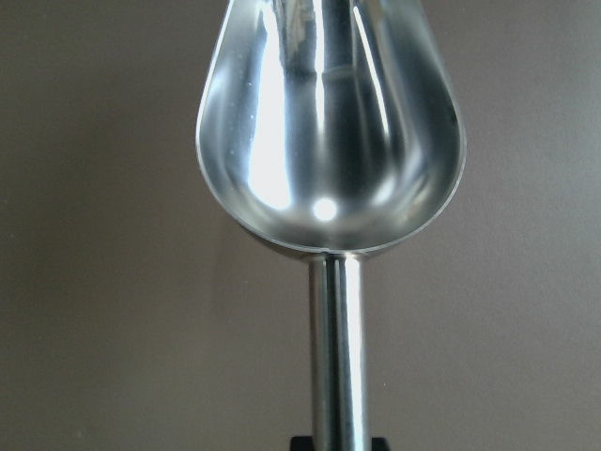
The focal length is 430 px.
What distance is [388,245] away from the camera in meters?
0.120

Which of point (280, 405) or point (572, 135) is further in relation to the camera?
point (572, 135)

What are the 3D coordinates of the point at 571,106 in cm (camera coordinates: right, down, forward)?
(17.8, -7.7, 28.5)

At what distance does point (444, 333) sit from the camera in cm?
26.6

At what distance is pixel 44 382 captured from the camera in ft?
0.847

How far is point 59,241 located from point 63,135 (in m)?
0.067

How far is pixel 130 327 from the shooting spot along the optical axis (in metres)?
0.263

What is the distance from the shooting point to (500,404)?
26.2 centimetres

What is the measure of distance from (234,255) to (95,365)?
0.105 meters

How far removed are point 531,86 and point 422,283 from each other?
15.0 centimetres

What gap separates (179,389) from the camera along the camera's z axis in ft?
0.851

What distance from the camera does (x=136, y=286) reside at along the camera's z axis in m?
0.266

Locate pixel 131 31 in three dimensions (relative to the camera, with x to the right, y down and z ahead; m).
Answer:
(-0.112, -0.127, 0.285)

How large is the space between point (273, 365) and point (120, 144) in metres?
0.169

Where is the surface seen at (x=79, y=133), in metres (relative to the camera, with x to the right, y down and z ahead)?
(-0.142, -0.057, 0.276)

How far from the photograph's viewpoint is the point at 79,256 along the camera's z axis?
0.876ft

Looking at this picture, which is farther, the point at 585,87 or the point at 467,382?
the point at 585,87

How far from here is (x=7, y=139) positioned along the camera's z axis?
0.275m

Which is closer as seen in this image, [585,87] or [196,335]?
[196,335]

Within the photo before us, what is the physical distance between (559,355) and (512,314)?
3.8cm

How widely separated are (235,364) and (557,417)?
0.198m
